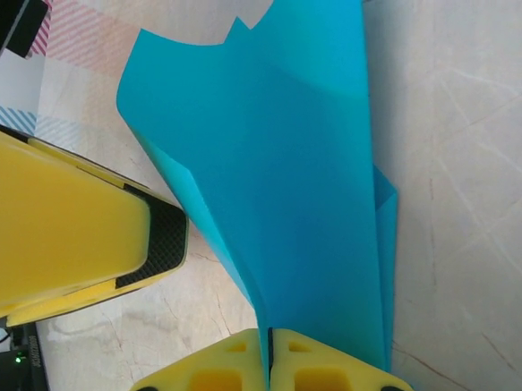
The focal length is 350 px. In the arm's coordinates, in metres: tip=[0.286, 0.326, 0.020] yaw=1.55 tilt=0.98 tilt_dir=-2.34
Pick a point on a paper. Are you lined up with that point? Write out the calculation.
Paper: at (286, 170)
Spot straight below the gripper: (295, 342)
Gap right in the image ≈ 0.003 m
Gap up in the image ≈ 0.049 m
Image right, in the arm's axes = (cos(yaw), sin(yaw)) = (cos(1.55), sin(1.55)) = (0.021, 1.000)
Image up, in the arm's axes = (-sin(yaw), cos(yaw)) = (-1.000, 0.021)
Move = gap right * image right + gap up * image up = 0.003 * (0.021, 1.000) + 0.049 * (-1.000, 0.021) = (-0.049, 0.004) m
New position = tip + move = (0.286, 0.326) + (-0.049, 0.004) = (0.237, 0.330) m
Distance to move = sqrt((-0.049)^2 + 0.004^2) = 0.049 m
Lined up (within 0.02 m)? 0.049 >= 0.02, so no
